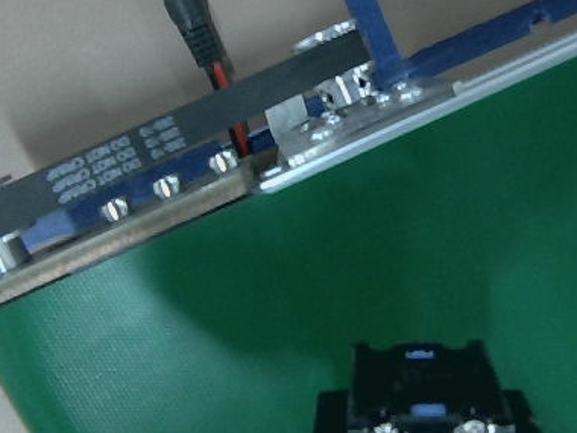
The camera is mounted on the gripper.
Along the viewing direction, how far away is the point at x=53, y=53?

Approx. 22.9 cm.

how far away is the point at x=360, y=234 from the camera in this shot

Approx. 17.2 cm.

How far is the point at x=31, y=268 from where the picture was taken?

Approx. 17.2 cm.

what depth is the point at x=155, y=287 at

Approx. 17.3 cm.

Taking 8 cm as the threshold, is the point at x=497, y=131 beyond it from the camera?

Yes.

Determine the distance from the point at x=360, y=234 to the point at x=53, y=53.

Approx. 12.2 cm.

